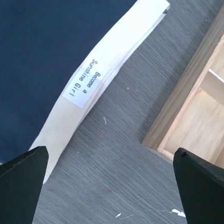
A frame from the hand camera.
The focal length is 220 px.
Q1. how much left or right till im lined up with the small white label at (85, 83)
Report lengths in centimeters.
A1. 2.8 to the left

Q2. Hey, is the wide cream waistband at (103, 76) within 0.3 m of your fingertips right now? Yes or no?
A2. yes

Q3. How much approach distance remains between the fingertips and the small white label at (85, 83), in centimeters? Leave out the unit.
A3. 11.8

